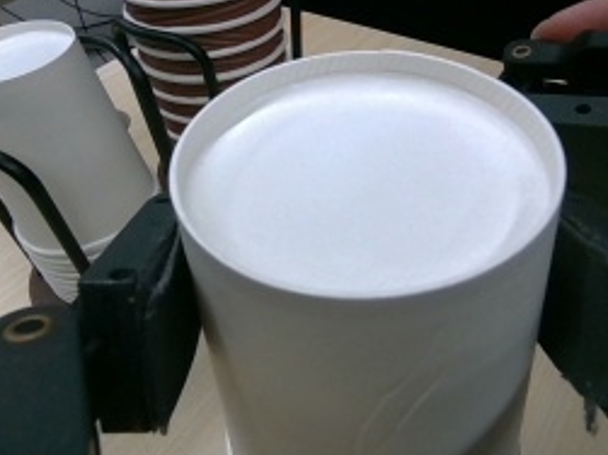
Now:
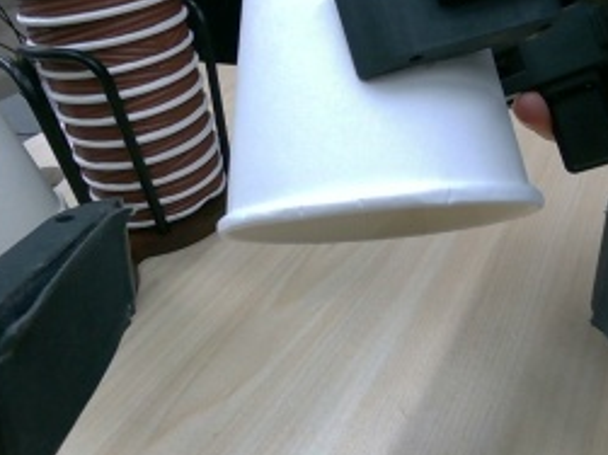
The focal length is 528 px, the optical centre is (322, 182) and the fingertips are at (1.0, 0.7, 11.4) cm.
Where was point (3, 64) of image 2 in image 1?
[108, 44]
